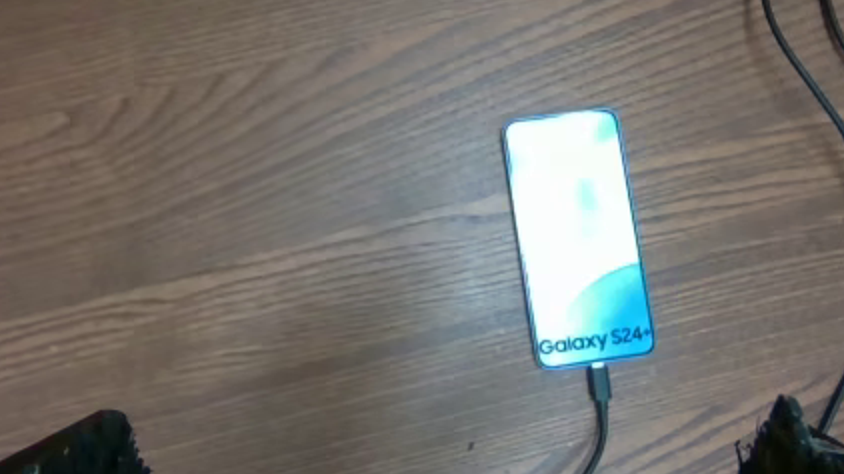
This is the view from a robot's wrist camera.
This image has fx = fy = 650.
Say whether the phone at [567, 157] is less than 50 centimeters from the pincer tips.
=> yes
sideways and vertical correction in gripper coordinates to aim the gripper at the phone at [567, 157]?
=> 7.0 centimeters right; 7.4 centimeters down
